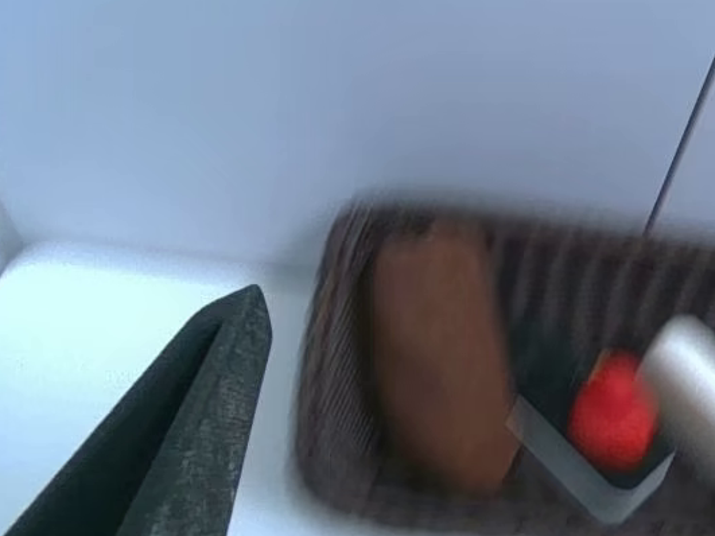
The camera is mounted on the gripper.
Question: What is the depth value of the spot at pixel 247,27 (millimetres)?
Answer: 459 millimeters.

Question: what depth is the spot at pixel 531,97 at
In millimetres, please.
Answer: 454 millimeters.

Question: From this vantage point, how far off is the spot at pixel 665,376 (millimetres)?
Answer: 482 millimeters.

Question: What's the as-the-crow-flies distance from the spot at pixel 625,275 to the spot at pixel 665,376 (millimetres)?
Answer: 70 millimeters.

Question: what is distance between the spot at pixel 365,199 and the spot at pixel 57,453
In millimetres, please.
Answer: 235 millimeters.

